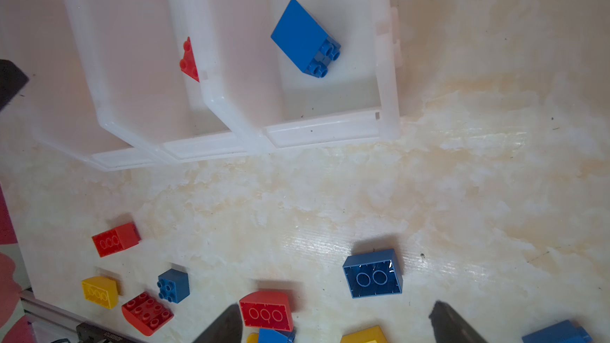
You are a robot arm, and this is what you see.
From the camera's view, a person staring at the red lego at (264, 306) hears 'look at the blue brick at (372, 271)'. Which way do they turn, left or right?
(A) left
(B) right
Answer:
B
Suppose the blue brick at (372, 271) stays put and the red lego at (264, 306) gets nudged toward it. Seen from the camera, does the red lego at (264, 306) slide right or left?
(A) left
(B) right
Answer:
B
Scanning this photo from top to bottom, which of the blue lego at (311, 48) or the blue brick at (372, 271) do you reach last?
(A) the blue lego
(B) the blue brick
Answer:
B
